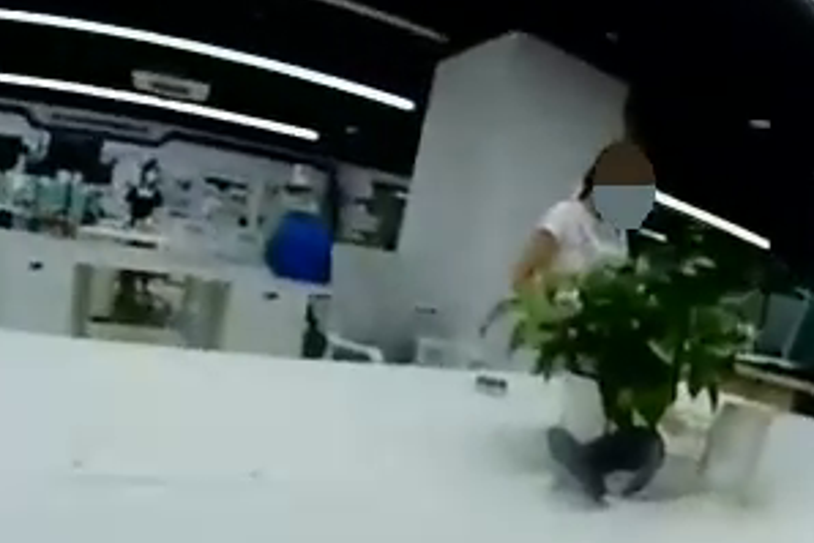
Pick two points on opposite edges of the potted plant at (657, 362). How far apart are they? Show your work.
Real size ~ 29.1 cm
Edge pixels: (563, 397), (746, 331)
Size in pixels = sqrt((746 - 563)**2 + (397 - 331)**2) = 195 px
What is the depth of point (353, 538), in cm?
49.6
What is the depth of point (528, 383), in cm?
128.9
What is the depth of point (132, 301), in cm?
261.9
